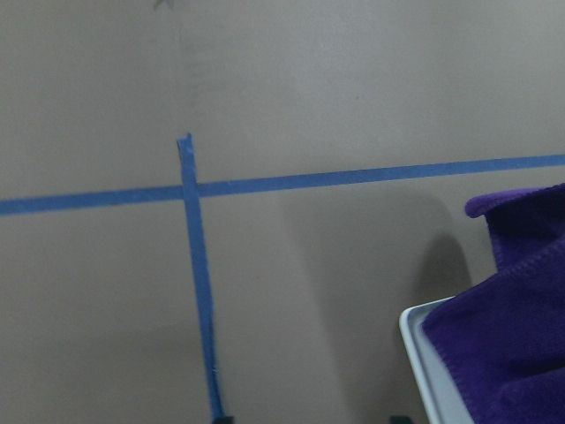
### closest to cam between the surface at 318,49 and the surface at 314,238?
The surface at 314,238 is closer to the camera.

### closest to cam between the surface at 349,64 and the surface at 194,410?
The surface at 194,410 is closer to the camera.

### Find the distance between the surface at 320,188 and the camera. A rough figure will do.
Somewhere near 288 millimeters.

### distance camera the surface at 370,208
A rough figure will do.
It's 291 millimeters away.

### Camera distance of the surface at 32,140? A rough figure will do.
Somewhere near 257 millimeters.

